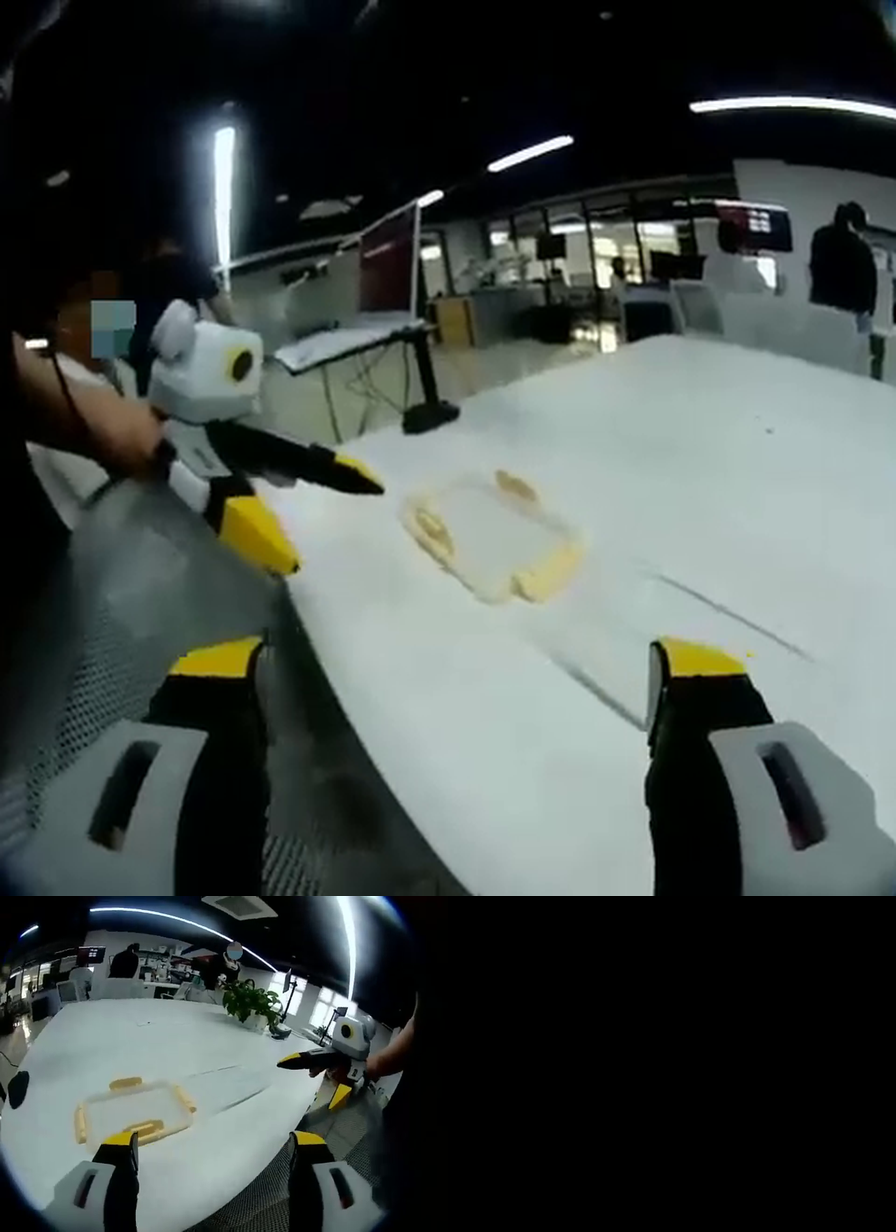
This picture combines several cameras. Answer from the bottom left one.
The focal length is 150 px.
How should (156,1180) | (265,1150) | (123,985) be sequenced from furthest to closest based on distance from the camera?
(123,985) → (265,1150) → (156,1180)

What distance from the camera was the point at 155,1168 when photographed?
0.138 m

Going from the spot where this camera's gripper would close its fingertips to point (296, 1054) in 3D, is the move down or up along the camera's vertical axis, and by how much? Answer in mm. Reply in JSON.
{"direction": "up", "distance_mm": 71}

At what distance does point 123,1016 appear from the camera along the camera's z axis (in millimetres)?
539

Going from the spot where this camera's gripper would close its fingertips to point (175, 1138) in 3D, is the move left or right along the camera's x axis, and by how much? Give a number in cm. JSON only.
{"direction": "left", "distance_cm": 6.2}

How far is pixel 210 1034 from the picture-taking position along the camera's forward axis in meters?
0.596

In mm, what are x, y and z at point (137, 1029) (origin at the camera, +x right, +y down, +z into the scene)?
(-287, -121, 451)

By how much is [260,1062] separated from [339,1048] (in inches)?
12.02

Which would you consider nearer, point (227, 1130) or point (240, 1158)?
point (240, 1158)

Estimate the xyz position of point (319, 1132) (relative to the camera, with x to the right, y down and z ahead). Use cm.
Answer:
(22.0, 14.9, 24.8)

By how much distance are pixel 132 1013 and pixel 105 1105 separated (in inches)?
21.95

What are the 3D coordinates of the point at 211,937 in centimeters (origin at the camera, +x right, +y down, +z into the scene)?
(-28.7, -447.3, 378.7)

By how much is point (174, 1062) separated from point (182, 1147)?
0.218 m

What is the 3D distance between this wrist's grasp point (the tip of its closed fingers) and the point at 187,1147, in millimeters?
98

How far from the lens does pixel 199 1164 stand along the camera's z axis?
16.5 centimetres

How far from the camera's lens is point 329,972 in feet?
10.116

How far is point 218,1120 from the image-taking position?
0.806 ft

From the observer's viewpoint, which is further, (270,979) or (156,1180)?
(270,979)

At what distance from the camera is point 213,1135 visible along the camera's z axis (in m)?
0.214

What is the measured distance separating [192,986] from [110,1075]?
3.061m

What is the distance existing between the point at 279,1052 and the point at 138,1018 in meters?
0.668

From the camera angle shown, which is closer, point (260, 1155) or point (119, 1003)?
point (260, 1155)

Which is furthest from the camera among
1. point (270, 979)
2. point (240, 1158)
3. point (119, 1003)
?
point (270, 979)

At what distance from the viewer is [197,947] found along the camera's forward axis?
424.1 cm

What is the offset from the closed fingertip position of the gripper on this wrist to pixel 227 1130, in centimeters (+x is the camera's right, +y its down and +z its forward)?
(1.5, 5.9, 10.7)

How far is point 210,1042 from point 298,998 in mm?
5443

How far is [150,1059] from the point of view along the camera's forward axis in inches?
13.28
